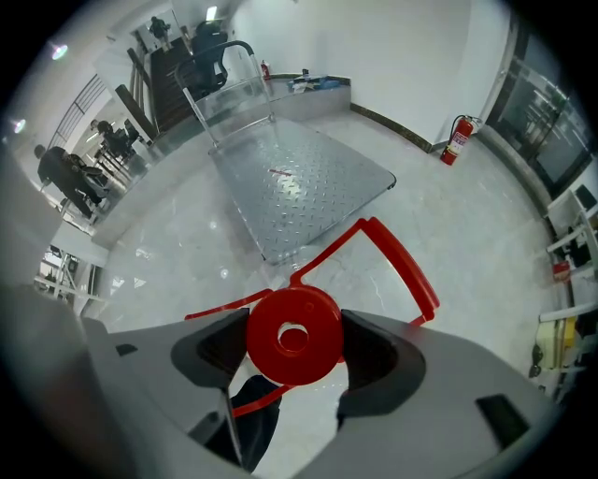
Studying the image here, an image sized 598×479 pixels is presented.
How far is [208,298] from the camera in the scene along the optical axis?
1.975 feet

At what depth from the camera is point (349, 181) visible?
0.524 m

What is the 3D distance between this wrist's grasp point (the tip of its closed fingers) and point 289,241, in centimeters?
35.6

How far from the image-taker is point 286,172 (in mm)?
593

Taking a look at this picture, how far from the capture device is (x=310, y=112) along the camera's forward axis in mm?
1123

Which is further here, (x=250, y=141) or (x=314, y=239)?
(x=250, y=141)

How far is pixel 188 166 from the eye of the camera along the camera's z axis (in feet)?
3.325

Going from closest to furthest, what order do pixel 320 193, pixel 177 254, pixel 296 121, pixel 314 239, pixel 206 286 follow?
pixel 314 239 → pixel 320 193 → pixel 206 286 → pixel 177 254 → pixel 296 121

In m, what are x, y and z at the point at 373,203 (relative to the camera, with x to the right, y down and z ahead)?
(0.399, -0.208, 0.681)

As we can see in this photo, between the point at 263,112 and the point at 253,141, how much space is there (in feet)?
1.752

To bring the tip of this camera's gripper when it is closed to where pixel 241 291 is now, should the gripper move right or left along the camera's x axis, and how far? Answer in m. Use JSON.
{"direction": "left", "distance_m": 0.250}

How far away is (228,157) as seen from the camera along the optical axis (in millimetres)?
742

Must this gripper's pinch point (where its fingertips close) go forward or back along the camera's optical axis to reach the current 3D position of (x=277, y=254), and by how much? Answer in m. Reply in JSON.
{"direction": "forward", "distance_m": 0.340}

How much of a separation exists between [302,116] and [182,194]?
1.332 meters

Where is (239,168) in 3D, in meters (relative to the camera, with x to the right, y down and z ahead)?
(-0.307, -0.391, 0.667)

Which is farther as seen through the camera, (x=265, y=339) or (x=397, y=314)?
(x=397, y=314)

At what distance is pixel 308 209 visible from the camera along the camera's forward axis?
1.631 ft

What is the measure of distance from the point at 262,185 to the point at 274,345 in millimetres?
611

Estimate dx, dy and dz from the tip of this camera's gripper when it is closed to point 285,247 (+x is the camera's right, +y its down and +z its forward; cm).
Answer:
(-3.3, -3.8, 34.5)

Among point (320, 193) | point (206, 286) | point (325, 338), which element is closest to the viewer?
point (325, 338)

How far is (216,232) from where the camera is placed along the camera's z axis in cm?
74.9

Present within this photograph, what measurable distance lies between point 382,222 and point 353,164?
0.310 m

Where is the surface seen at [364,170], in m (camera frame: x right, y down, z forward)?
(0.291, -0.313, 0.541)

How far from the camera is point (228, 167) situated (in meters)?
0.693

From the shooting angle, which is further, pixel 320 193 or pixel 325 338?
pixel 320 193

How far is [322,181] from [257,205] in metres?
0.279

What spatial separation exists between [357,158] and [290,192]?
0.369 meters
